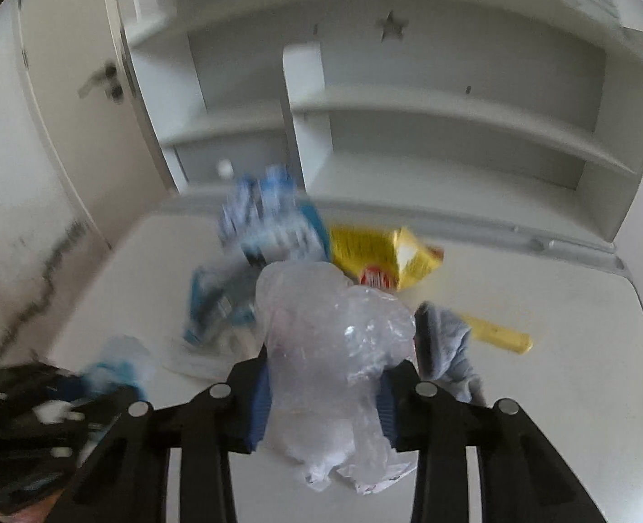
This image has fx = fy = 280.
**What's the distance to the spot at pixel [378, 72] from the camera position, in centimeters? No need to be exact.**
roughly 35 centimeters

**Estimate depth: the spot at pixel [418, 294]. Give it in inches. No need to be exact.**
roughly 10 inches

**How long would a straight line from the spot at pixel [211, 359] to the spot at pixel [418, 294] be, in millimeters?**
roughly 196 millimeters

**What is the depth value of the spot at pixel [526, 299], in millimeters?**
roughly 219 millimeters

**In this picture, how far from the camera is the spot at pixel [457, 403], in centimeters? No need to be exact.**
roughly 7 centimeters

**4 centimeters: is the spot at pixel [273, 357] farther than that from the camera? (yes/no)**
yes

